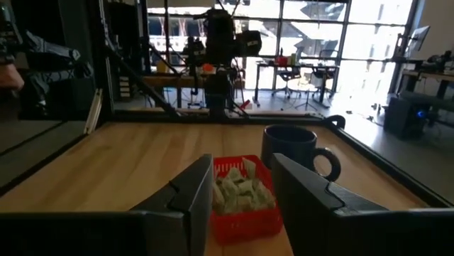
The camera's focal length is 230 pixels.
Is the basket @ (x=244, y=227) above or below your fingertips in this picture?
Below.
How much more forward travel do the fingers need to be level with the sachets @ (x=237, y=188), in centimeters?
~19.1 centimeters.
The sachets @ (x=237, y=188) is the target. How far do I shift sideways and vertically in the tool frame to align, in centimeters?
0.7 centimeters to the right, then 14.9 centimeters down.
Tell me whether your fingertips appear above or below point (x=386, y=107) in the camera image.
Below.
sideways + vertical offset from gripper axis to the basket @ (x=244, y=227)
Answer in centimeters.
1.3 centimeters to the right, then 16.5 centimeters down.
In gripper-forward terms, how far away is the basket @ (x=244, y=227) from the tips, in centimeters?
~13.3 centimeters.
